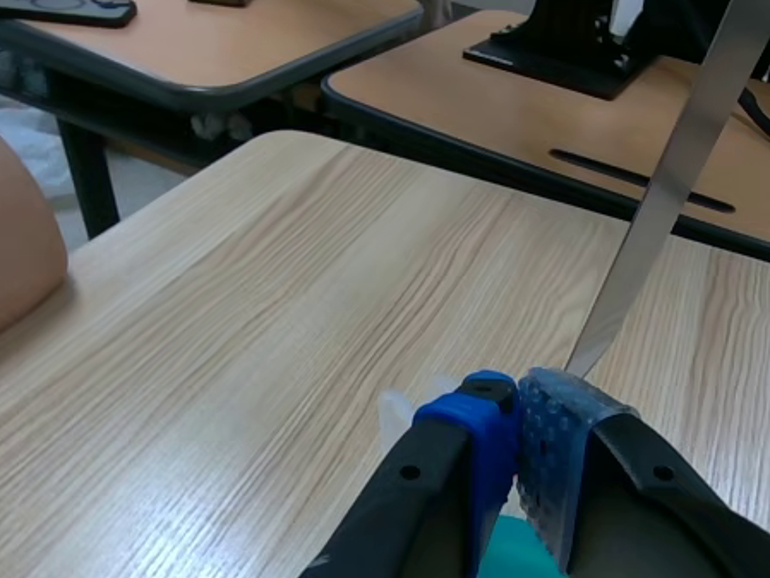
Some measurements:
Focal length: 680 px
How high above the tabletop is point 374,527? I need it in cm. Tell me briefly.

Its height is 20.8 cm.

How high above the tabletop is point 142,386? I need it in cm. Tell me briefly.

It's 0.0 cm up.

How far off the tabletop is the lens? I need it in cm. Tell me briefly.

The camera is at 27.4 cm.

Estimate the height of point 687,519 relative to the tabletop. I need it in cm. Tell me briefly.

It's 21.5 cm up.

